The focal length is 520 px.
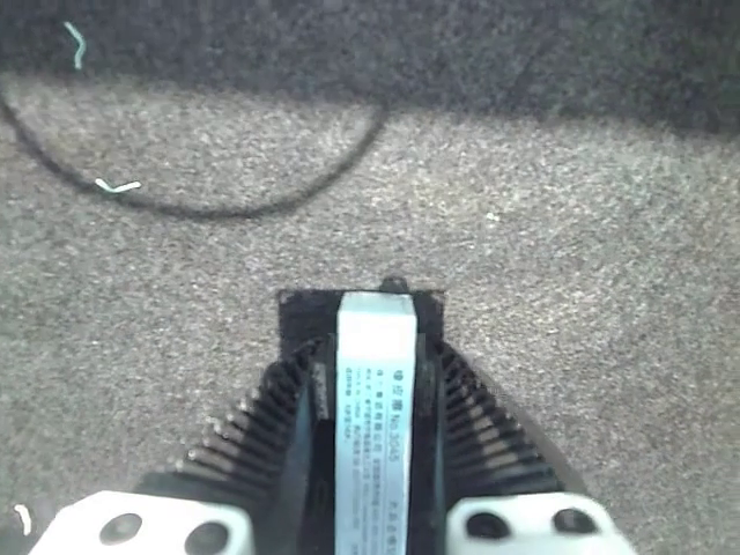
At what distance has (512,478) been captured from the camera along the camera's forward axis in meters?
0.087

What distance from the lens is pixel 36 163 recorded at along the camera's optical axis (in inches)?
4.21

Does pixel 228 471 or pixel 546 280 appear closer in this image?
pixel 228 471

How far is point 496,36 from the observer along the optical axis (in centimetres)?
10.1

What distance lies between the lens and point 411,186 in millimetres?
108

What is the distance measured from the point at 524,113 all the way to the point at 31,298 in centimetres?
11.2

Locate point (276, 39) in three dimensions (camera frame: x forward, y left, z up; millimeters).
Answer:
(101, 21, 46)

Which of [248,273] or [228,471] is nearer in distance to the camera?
[228,471]

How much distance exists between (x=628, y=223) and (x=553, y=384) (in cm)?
3.9

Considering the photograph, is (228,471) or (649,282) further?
(649,282)

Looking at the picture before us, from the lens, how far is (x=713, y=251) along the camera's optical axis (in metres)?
0.112

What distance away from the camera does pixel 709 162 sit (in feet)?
0.353

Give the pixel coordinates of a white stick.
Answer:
[372,417]

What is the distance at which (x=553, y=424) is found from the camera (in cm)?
12.2

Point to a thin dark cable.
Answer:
[198, 213]

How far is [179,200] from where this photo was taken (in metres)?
0.109

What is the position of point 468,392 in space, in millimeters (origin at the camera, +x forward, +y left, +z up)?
(109, -18, -24)

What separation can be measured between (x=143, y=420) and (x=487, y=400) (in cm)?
7.8

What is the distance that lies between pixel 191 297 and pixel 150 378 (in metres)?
0.022
